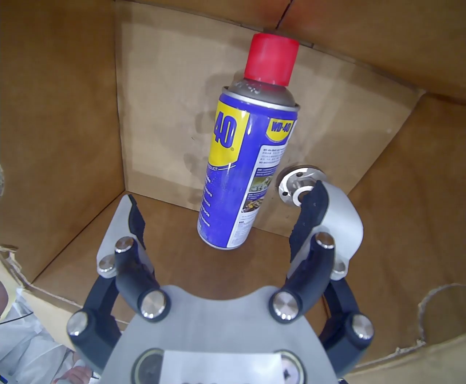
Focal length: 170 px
Looking at the picture, what's the actual width of the can, in cm? Tell me briefly.
Answer:
In reality, the can is 5.8 cm wide.
In terms of distance to the camera, which is greater: the can or the small metal fitting? Answer in a sentence.
Answer:
When the can and the small metal fitting are compared by camera distance, the farther is the small metal fitting.
Let me know the length of the can. I need it in cm. Tell me briefly.
Answer:
In real life, the can is about 19.0 cm long.
